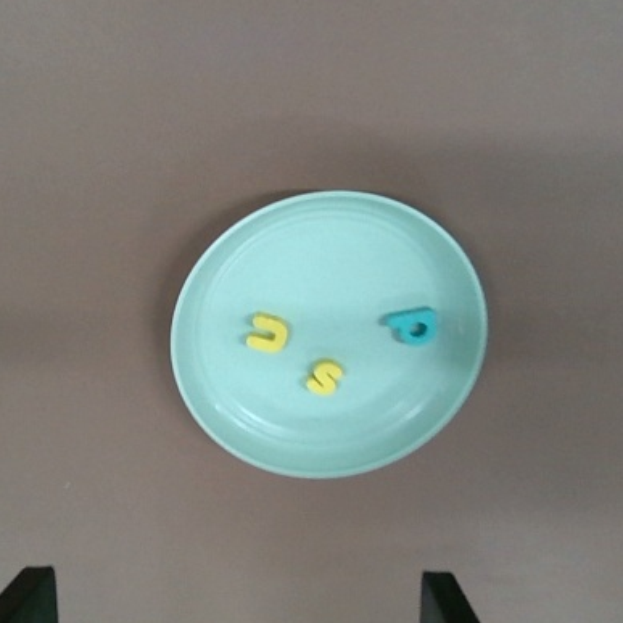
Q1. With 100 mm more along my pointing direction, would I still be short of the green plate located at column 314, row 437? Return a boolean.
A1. True

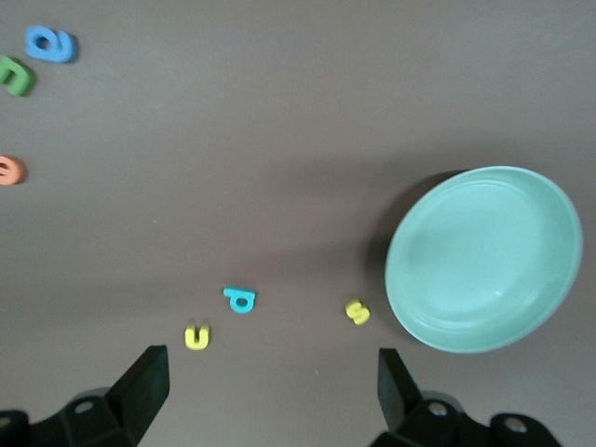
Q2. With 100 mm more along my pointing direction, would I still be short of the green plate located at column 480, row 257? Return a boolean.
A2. True

